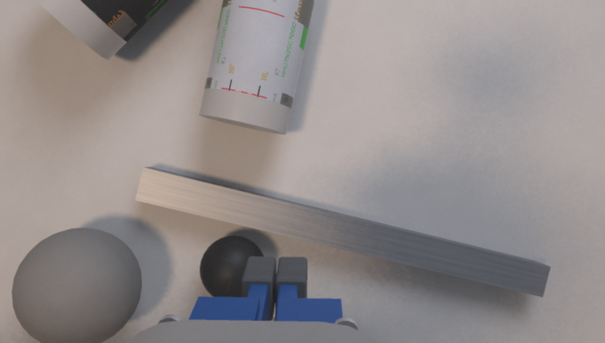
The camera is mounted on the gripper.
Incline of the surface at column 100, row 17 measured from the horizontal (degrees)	48°
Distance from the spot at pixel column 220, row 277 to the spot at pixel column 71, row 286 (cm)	7.6 cm
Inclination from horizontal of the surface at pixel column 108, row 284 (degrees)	50°
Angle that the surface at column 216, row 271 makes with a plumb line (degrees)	64°
